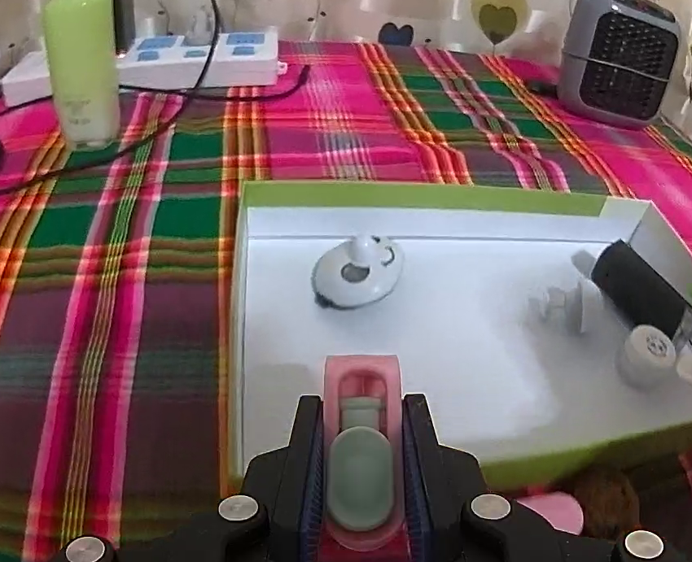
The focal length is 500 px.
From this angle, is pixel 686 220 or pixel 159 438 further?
pixel 686 220

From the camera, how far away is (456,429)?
18.7 centimetres

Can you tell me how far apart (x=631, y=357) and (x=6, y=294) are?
0.995ft

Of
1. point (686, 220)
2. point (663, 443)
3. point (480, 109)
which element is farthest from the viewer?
point (480, 109)

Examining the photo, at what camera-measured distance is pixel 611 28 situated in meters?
0.358

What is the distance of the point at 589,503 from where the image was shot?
0.149 m

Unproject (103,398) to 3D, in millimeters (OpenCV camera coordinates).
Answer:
(-97, 47, 180)

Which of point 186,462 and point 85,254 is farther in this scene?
point 85,254

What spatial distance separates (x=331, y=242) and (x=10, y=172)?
23.1 cm

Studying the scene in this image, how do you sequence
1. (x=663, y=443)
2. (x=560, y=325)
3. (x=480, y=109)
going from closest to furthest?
(x=663, y=443), (x=560, y=325), (x=480, y=109)

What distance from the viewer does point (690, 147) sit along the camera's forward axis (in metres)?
0.435

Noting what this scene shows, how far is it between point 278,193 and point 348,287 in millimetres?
60

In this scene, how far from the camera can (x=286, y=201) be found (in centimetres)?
23.8

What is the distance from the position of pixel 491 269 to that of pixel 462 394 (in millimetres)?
80

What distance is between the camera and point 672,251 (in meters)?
0.245

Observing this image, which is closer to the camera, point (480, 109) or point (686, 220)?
point (686, 220)

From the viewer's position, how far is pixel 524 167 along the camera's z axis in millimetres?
328

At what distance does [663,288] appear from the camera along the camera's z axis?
21.6 centimetres

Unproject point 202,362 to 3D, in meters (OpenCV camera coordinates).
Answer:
(-0.059, 0.033, 0.198)

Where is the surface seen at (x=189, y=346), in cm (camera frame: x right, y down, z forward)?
(-6.6, 2.7, 20.4)

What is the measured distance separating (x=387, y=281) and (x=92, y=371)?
0.431 ft

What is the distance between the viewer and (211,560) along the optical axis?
0.215 feet

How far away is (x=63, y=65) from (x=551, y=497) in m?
0.340
